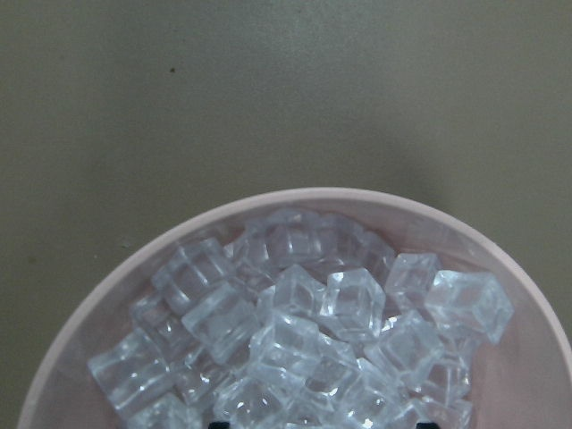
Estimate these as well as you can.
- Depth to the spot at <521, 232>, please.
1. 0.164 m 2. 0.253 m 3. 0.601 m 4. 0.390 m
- 2
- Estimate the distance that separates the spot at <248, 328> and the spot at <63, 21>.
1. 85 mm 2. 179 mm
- 2
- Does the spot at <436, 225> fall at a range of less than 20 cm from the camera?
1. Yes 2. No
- 1
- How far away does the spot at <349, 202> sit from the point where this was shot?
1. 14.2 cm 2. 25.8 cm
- 1
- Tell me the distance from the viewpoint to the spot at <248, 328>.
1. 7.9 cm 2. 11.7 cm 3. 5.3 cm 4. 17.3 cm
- 4
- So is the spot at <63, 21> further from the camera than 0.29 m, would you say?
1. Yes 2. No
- 2
